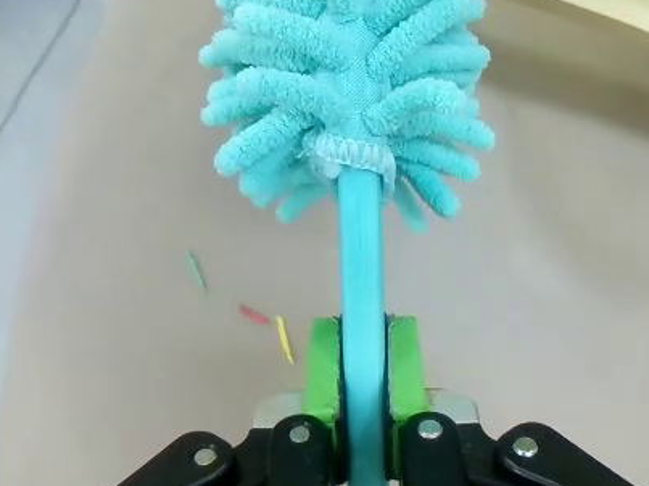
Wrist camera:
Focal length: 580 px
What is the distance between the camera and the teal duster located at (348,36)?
12.8 centimeters
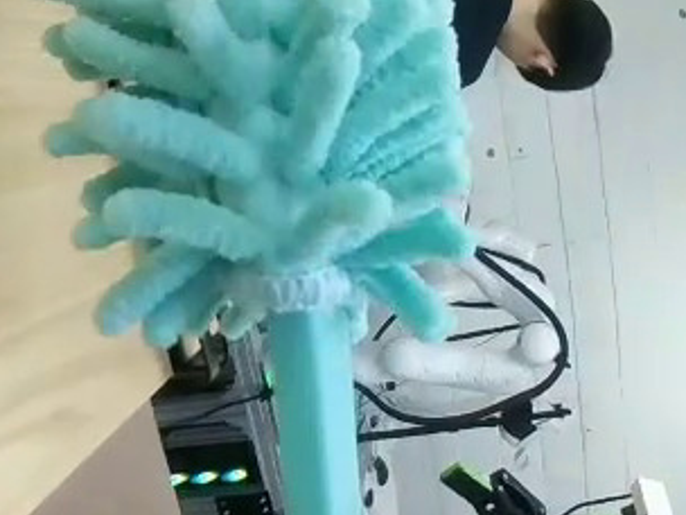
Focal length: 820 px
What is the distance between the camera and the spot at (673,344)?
323.1 centimeters
